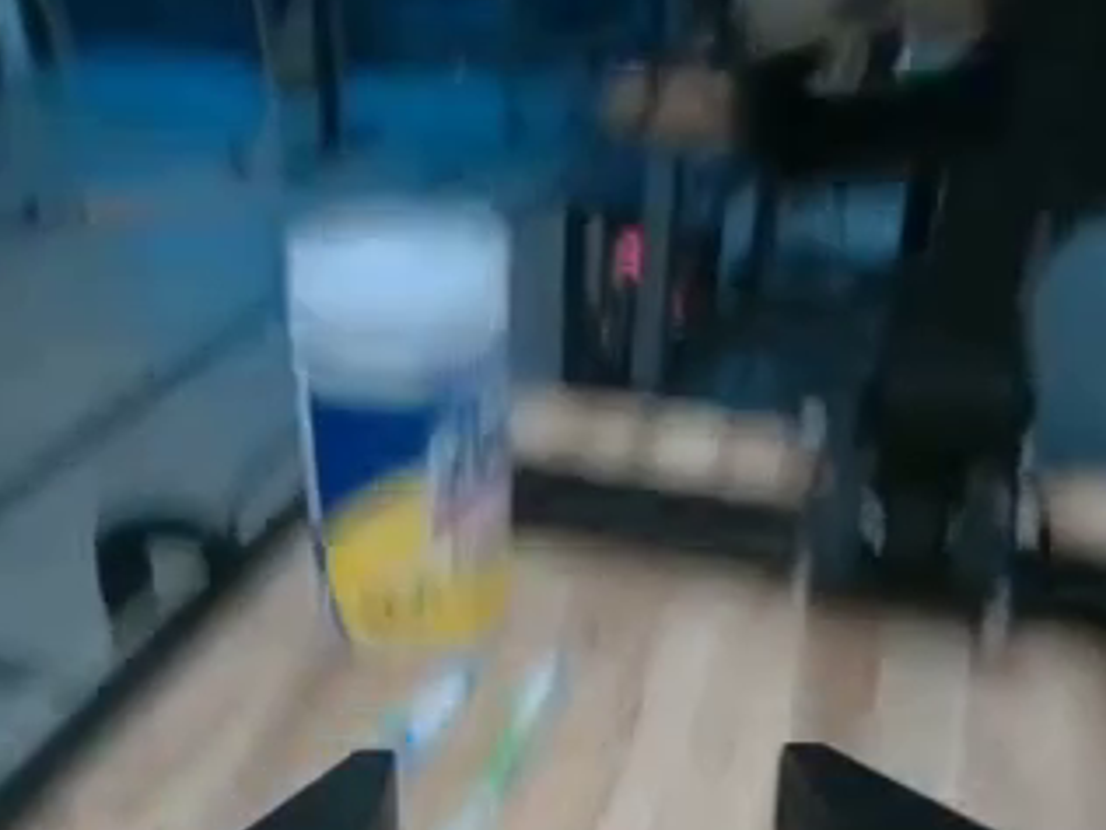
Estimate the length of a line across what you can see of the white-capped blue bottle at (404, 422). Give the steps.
True span: about 9.7 cm
Endpoints: (302, 422), (505, 422)
Span in the image = 505 - 302 = 203 px
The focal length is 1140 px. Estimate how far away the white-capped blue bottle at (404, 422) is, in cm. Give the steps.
Distance = focal length * true span / span in the image = 1140 * 9.7 / 203 = 54.5 cm
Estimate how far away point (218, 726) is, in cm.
57.3
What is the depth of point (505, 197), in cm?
408.8
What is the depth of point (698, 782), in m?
0.538
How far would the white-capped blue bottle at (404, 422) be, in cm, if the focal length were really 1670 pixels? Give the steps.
Distance = focal length * true span / span in the image = 1670 * 9.7 / 203 = 79.8 cm
